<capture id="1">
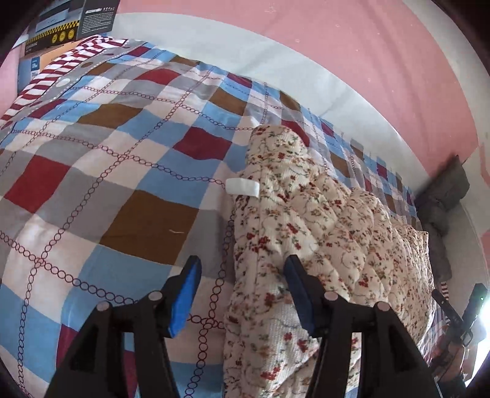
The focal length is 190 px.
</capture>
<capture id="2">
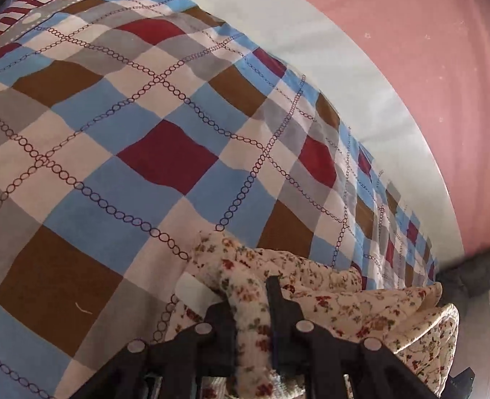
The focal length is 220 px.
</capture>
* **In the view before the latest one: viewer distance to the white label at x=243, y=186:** 15.1 cm
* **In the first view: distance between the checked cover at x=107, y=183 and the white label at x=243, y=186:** 14.1 cm
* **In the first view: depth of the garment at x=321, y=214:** 15.5 cm
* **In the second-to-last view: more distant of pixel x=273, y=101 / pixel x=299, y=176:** pixel x=273, y=101
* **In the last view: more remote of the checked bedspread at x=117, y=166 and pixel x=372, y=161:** pixel x=372, y=161
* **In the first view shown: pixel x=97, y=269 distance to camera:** 11.4 cm
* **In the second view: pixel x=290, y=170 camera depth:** 28.0 cm
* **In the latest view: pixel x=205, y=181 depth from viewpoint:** 20.3 cm
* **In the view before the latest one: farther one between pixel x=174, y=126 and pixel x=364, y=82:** pixel x=364, y=82
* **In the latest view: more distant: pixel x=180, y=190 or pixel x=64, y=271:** pixel x=180, y=190
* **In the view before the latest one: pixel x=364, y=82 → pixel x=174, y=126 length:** 58.2 cm
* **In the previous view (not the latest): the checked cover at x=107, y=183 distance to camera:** 15.7 cm
